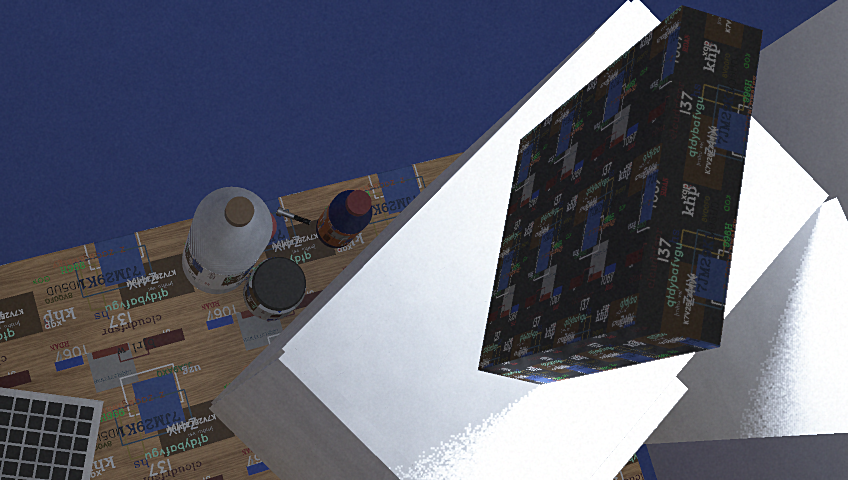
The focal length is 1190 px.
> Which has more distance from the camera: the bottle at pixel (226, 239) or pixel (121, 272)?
pixel (121, 272)
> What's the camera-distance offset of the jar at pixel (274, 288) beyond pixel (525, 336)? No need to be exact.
about 2 ft
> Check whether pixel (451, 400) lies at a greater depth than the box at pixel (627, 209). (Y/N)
Y
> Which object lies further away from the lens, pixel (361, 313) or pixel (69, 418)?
pixel (69, 418)
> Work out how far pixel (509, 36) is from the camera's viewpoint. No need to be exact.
about 8 ft
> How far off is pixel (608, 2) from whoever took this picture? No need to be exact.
about 8 ft
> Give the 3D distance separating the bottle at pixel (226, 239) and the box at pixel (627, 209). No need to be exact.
about 2 ft
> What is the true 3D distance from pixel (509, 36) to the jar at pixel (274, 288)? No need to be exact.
about 4 ft
